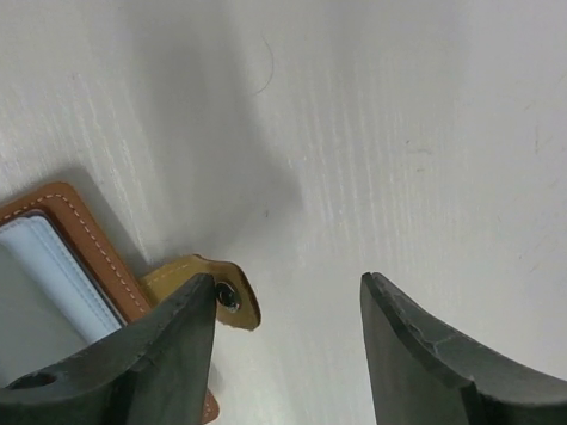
### Report the distance the brown card holder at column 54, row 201 lies ahead of the fingertips along the gripper's heading. (Unit: meters) Just the number.
0.022

### My fingers vs the brown card holder: how far apart, left to right, in meters?
0.070 to the left

